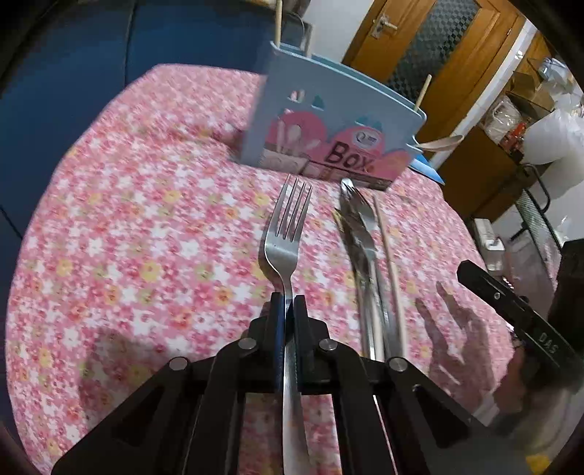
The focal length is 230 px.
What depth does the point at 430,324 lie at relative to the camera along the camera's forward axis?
0.547 ft

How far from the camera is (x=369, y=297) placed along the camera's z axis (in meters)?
0.156

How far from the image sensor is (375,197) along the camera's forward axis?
0.773ft

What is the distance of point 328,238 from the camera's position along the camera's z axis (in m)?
0.178

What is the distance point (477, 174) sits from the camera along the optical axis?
2.792 feet

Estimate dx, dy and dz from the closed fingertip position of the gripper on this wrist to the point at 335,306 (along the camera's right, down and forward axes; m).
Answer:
(0.030, 0.008, 0.015)

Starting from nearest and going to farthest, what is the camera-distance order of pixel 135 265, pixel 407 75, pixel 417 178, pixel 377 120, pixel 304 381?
pixel 304 381 → pixel 135 265 → pixel 377 120 → pixel 417 178 → pixel 407 75

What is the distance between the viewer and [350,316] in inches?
5.73

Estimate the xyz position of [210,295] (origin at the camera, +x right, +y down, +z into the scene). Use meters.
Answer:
(-0.046, 0.030, 0.122)

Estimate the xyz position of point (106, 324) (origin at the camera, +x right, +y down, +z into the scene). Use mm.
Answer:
(-103, 45, 87)

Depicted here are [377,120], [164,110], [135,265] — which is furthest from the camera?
[164,110]

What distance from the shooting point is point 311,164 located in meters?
0.206

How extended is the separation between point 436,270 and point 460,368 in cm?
11.2

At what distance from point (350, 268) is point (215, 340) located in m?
0.111

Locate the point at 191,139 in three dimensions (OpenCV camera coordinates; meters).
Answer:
(-0.102, -0.108, 0.198)

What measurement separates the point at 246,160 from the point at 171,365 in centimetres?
18.4

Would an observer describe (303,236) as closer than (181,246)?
No

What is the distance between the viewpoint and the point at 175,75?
10.79 inches

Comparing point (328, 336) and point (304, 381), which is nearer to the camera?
point (304, 381)

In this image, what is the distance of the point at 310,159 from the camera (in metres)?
0.201

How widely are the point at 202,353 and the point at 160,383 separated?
0.050 m

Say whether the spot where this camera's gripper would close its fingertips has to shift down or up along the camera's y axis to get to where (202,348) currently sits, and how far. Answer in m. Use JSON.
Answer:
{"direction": "down", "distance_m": 0.020}

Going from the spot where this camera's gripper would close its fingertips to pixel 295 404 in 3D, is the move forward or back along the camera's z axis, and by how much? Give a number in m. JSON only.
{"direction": "back", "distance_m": 0.038}

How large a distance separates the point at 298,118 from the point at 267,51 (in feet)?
3.427

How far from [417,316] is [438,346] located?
39 mm

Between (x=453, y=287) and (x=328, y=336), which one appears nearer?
(x=328, y=336)

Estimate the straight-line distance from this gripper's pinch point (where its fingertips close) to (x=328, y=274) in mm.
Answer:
41
